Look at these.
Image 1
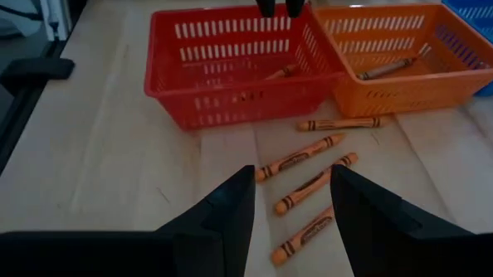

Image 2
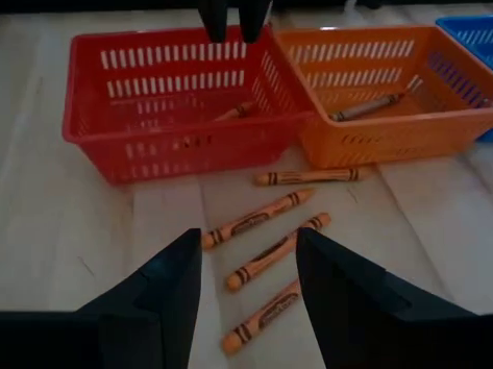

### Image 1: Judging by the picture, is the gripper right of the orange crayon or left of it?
Left.

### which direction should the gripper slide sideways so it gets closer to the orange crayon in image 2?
Right.

